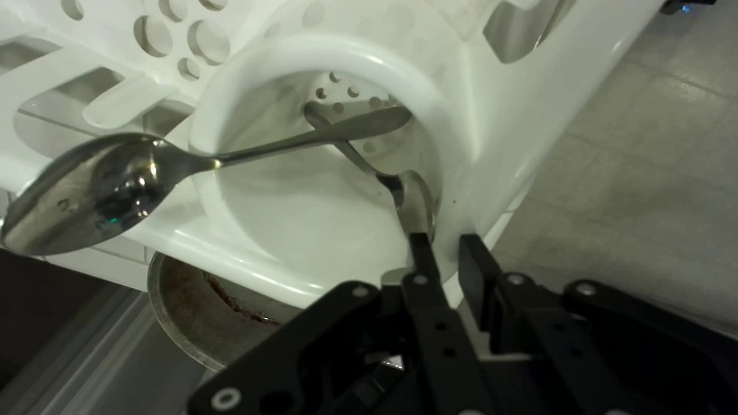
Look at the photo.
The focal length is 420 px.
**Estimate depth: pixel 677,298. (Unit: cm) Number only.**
147.4

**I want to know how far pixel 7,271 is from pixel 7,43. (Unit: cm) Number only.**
210.1

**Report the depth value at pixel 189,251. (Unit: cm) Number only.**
18.8

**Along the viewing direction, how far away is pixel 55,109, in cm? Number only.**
28.0

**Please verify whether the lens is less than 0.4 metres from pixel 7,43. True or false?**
True

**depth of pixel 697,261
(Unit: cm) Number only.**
139.2

